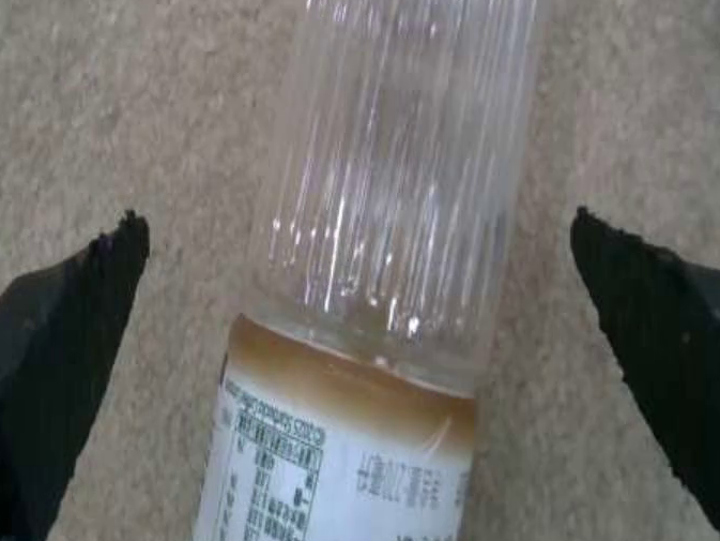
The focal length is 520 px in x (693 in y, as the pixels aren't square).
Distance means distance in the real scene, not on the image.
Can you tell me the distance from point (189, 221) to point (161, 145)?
21mm

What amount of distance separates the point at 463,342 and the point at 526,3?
70 mm

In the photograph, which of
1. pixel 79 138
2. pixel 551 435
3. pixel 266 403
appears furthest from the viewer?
pixel 79 138

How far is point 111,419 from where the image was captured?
14.9 centimetres

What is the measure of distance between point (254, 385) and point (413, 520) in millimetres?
32

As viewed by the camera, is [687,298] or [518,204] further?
[518,204]

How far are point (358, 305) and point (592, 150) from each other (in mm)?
66

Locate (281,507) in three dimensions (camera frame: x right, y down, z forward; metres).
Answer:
(-0.013, 0.029, 0.086)

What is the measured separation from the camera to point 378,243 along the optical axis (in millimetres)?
141

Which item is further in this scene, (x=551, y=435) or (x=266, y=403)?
(x=551, y=435)

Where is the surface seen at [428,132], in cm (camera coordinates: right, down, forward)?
(1.8, -2.8, 14.2)

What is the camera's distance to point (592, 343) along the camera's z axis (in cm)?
13.1

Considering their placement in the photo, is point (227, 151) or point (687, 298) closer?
point (687, 298)

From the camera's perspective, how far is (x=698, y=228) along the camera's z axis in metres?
0.129

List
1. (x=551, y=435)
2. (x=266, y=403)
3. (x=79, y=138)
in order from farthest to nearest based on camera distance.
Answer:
(x=79, y=138)
(x=551, y=435)
(x=266, y=403)

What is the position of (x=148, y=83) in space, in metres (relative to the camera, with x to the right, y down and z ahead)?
(-0.066, -0.044, 0.156)

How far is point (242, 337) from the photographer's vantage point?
9.6cm

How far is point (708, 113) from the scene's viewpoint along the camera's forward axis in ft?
0.429

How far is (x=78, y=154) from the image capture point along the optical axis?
0.520 feet

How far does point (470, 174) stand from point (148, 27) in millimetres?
106

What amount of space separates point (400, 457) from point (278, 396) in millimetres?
22

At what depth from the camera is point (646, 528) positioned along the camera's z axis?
0.126m

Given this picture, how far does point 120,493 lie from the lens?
147 millimetres
